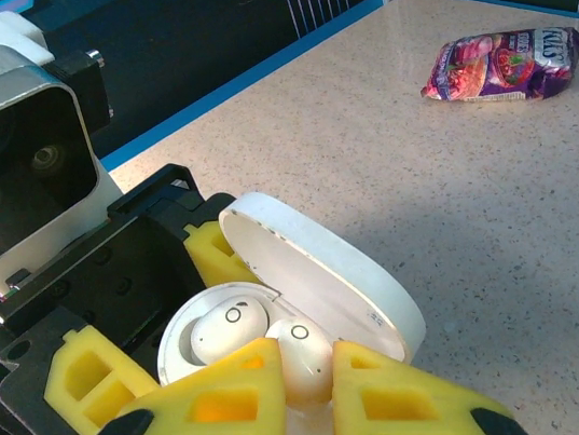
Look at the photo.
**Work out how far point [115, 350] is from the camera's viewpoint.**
~11.4 centimetres

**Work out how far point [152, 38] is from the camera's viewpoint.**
~59.0 centimetres

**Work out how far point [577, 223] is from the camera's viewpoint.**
~31.8 centimetres

